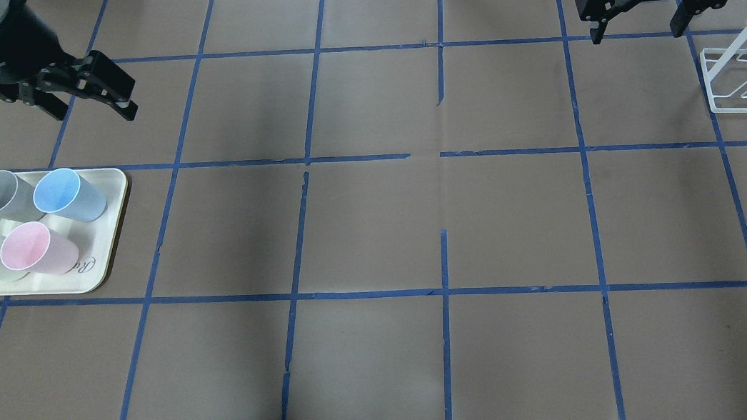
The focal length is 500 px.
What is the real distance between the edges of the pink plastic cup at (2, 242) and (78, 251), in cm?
10.1
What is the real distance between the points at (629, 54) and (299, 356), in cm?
78.6
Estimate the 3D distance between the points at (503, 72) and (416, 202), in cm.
30.5
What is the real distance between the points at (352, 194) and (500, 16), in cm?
46.4
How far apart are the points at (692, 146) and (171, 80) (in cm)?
98.3
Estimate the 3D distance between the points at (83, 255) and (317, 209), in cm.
39.6
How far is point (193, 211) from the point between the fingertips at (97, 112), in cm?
30.3
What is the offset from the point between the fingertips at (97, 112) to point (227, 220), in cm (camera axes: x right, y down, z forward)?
5.1, 16.0, 25.8
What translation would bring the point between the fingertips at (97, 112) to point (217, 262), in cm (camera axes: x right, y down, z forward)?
4.8, 22.6, 22.6
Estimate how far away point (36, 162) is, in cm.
92.6
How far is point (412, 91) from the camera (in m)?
0.944
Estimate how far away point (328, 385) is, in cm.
74.1
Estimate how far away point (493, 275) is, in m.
0.793
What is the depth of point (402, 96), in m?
0.942
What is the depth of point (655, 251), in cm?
79.7
